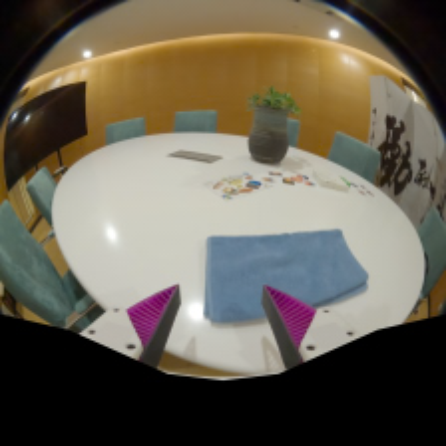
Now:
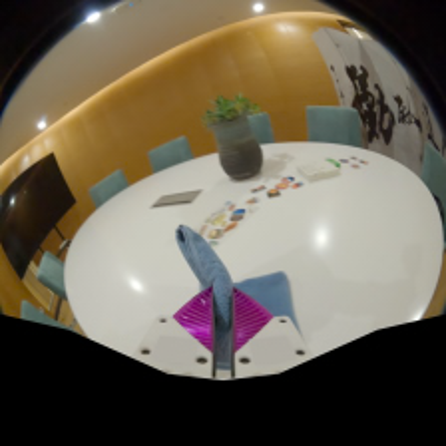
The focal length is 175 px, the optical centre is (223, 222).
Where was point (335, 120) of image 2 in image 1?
[357, 153]
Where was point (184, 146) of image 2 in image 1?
[212, 119]
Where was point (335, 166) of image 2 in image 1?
[346, 184]
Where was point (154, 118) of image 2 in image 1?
[192, 85]
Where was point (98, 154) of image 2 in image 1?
[126, 98]
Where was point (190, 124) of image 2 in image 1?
[222, 103]
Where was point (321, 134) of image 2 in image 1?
[340, 159]
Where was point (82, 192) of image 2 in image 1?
[96, 127]
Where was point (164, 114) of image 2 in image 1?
[203, 85]
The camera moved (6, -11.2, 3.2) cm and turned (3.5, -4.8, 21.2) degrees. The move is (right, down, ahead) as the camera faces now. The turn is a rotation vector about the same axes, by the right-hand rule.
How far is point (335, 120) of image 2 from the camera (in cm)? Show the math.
In image 1: (357, 153)
Lens distortion: too large to triangulate
Estimated depth ≈ 97.5 cm
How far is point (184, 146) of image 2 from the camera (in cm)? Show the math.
In image 1: (212, 119)
Lens distortion: too large to triangulate
Estimated depth ≈ 169.6 cm
